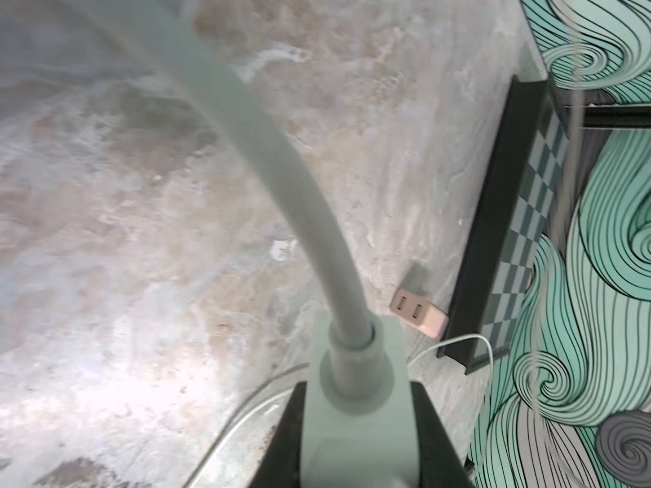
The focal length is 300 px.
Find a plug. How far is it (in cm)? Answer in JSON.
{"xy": [411, 307], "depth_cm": 28.1}
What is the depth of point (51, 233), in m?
0.118
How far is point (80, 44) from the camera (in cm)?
11.3
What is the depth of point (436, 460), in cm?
6.4
